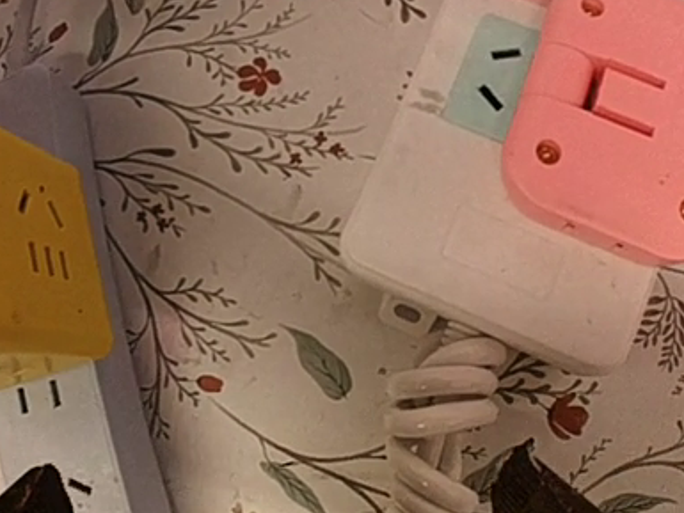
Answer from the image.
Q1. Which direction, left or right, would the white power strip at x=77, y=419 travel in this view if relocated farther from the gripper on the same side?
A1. Left

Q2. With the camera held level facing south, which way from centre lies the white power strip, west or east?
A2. East

